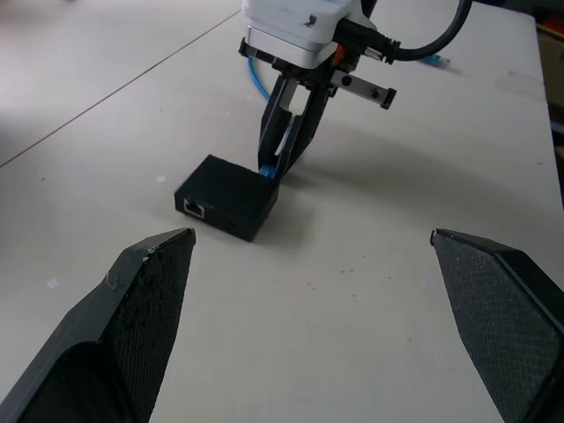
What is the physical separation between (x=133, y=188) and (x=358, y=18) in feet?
0.60

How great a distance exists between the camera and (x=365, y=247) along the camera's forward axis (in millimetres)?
233

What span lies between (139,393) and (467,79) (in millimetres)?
469

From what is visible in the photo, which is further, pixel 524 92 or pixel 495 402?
pixel 524 92

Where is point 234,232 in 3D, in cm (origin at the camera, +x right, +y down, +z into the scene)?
(-3.0, 1.2, 22.6)

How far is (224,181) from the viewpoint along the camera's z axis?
233mm

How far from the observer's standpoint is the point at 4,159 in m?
0.25

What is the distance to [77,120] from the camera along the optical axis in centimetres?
29.2

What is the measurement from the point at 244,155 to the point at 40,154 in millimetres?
155

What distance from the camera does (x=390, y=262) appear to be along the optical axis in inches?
8.93

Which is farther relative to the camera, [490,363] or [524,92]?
[524,92]

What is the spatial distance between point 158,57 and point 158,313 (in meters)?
0.36

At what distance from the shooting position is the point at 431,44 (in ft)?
0.66

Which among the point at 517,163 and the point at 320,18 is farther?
the point at 517,163

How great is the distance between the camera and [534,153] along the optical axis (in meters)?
0.33

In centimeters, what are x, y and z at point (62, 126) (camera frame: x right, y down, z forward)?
(-18.3, -7.2, 28.6)

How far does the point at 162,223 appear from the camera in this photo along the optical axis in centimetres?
23.0

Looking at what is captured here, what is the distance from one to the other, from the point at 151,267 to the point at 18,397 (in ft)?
0.10

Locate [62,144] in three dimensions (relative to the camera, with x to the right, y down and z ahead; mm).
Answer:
(-173, -55, 271)

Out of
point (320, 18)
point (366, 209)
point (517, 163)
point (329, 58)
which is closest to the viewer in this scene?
point (320, 18)

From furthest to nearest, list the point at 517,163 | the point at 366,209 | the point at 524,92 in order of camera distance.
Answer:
the point at 524,92 → the point at 517,163 → the point at 366,209

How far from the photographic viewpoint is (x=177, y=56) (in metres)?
0.37
